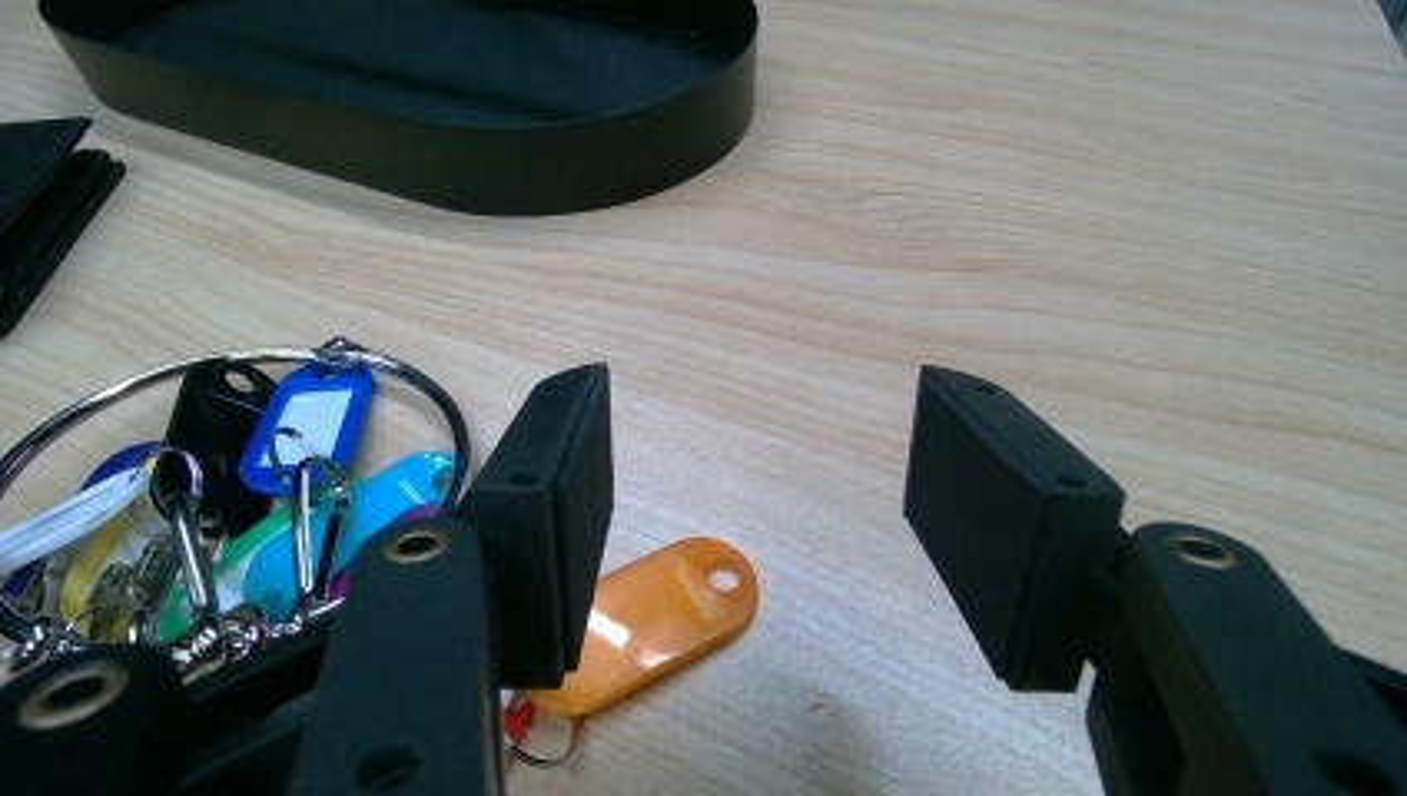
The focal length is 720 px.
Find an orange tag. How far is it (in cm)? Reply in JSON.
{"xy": [675, 601], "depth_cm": 13.4}
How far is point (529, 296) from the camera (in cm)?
20.0
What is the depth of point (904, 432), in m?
0.17
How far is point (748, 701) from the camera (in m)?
0.13
